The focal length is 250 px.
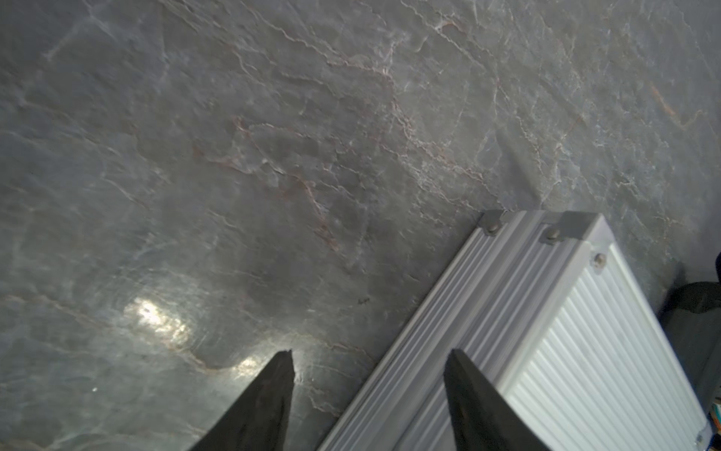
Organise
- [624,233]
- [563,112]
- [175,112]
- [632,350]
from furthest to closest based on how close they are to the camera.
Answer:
[624,233] > [563,112] > [632,350] > [175,112]

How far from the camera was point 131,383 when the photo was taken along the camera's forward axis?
4.13 inches

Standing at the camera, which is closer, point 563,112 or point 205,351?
point 205,351

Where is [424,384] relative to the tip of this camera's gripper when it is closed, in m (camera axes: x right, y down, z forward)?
(0.028, 0.020, 0.022)

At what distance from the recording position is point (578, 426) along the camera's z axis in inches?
4.75

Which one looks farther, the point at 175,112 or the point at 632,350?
the point at 632,350

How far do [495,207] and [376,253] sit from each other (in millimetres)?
91

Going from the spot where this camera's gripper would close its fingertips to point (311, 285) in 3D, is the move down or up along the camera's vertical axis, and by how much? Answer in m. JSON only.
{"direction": "up", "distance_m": 0.020}

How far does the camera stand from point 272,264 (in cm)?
12.2

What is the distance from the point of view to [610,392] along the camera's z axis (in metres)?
0.13

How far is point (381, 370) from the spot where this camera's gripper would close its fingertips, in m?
0.06

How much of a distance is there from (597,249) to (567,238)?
0.039 ft

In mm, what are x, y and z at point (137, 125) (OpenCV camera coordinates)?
(-90, -36, 100)

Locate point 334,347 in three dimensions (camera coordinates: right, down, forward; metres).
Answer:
(-0.016, 0.063, 0.136)

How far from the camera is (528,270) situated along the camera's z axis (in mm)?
119

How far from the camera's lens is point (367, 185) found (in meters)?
0.14

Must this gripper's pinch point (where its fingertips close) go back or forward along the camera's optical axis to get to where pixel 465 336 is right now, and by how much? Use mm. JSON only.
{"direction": "forward", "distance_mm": 24}

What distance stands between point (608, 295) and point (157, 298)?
20.1cm

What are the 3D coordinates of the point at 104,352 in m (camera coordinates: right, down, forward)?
(-0.104, 0.049, 0.101)

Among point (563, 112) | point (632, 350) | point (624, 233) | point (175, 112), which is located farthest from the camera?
point (624, 233)

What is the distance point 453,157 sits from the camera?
0.16 meters

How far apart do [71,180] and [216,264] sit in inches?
2.24

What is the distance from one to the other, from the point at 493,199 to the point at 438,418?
0.12 m

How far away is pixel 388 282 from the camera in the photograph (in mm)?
145

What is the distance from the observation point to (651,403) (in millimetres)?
149

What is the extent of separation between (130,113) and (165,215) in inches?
1.53

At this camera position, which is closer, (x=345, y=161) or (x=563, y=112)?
(x=345, y=161)
